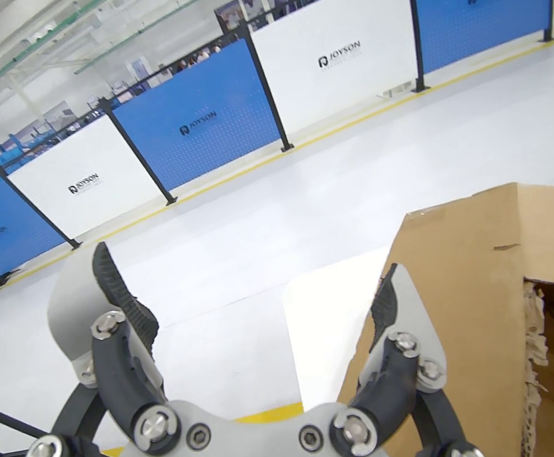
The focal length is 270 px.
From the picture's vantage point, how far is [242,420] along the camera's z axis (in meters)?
0.909

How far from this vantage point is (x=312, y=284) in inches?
19.06

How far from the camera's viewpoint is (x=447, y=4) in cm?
242.3

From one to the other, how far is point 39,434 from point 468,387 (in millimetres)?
1020

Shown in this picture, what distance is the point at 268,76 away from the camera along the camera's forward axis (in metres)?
2.489

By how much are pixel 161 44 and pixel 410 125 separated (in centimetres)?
639.4

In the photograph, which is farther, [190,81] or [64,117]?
[64,117]

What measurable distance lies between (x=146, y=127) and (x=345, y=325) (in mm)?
2802

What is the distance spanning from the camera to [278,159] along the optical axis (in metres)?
2.730

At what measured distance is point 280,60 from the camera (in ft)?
8.000

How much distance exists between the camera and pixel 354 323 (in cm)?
39.4

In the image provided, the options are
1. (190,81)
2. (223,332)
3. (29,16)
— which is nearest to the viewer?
(223,332)

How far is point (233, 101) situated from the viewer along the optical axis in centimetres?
255.7

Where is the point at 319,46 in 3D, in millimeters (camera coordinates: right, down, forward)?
(366, -1581, 2434)

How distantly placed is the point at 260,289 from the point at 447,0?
2.975 m

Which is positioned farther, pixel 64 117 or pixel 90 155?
pixel 64 117

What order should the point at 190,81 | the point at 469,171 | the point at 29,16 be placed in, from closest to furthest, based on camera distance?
the point at 469,171
the point at 190,81
the point at 29,16

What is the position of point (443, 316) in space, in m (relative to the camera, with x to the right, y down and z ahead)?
(0.139, 0.073, 0.225)

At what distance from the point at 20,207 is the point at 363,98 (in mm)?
3978

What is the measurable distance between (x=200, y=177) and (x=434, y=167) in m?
2.161

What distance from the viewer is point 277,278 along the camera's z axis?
141.2 centimetres

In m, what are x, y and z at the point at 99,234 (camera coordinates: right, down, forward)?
(-2.147, 0.062, 3.014)

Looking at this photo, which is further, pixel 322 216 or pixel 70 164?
pixel 70 164
